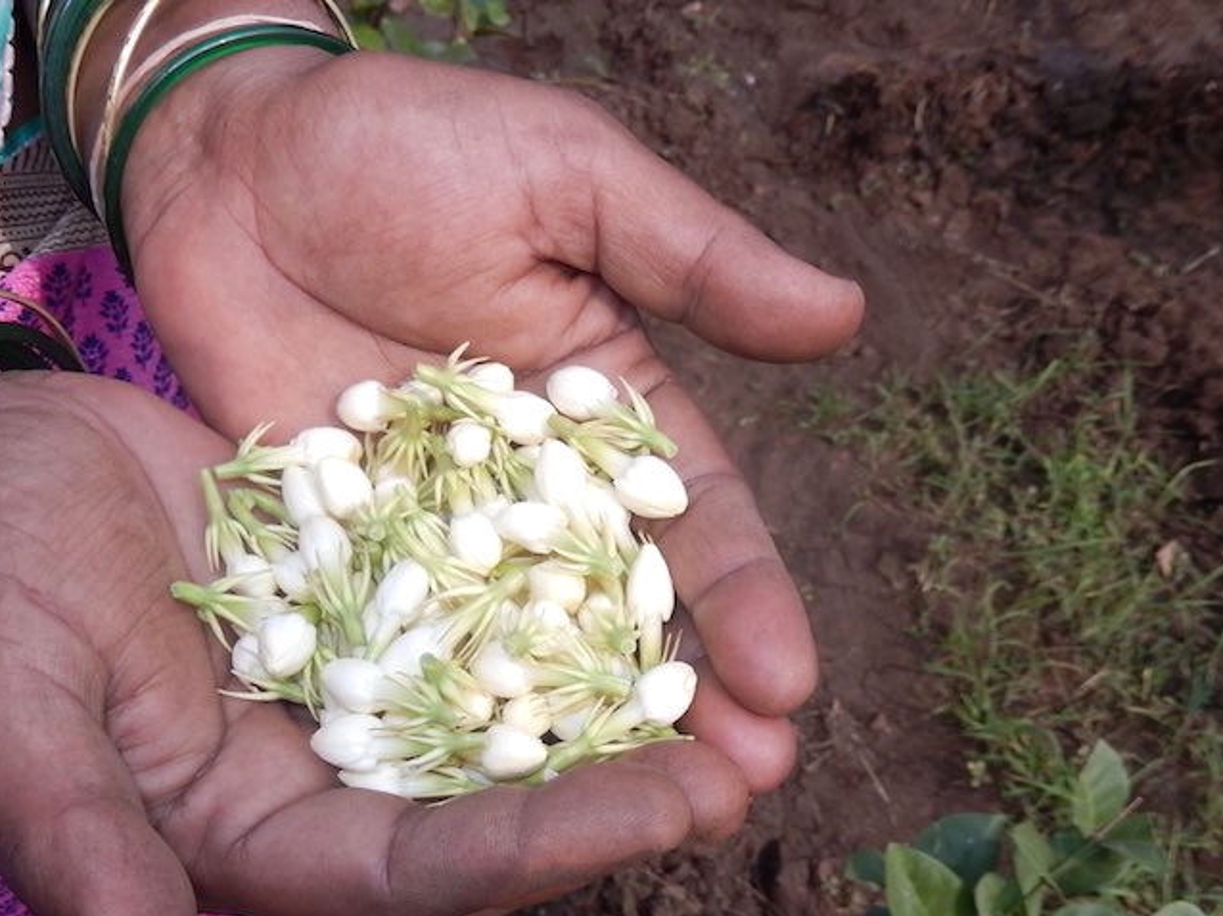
[request] For this photo, is the gold bangle at (148, 69) or the point at (516, 828) closer to the camera? Format: JSON
[reply] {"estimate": "point at (516, 828)"}
[request] From where the camera sits, does the point at (970, 345) lie nearer than the point at (1220, 656)? Format: JSON
[reply] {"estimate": false}
[request] How much distance separates the camera from the point at (1208, 443) (metres)? A rough figure will do. Format: JSON
[reply] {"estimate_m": 0.49}
[request] How much distance lies between the point at (516, 828) and the gold bangle at (148, 69), point to point (metres)? A rough figure will do. Format: JSON
[reply] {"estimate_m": 0.19}
[request] Calculate the distance from the point at (1220, 656) to the point at (970, 345). Report lengths in metres. A rough figure will do. Format: JSON
[reply] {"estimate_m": 0.12}
